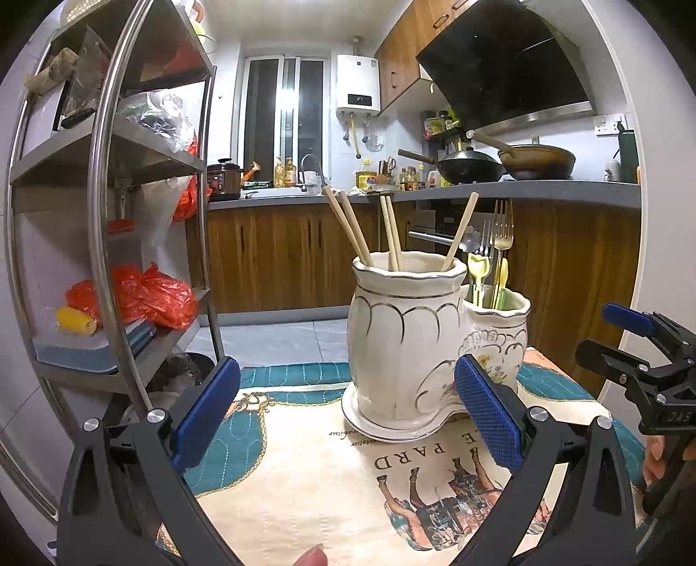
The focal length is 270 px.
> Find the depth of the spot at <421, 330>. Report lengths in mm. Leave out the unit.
163
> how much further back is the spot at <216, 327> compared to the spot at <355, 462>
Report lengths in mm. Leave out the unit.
696
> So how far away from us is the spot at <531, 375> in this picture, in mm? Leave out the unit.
271
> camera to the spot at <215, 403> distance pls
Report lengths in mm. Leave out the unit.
83
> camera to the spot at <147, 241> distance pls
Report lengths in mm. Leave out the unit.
832
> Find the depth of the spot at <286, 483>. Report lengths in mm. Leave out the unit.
158
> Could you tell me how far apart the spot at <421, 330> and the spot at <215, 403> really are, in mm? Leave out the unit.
126
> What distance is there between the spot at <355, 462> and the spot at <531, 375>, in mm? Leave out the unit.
250
